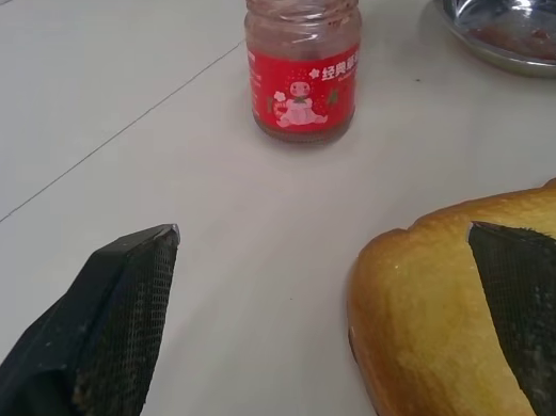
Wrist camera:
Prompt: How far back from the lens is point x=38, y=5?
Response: Approximately 36.4 centimeters.

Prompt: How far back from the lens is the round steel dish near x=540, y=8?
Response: Approximately 28.9 centimeters.

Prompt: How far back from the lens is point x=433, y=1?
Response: Approximately 27.8 centimeters.

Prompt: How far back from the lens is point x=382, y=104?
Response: Approximately 24.9 centimeters.

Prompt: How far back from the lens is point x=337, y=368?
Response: Approximately 16.5 centimeters.

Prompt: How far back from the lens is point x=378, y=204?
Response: Approximately 20.7 centimeters.

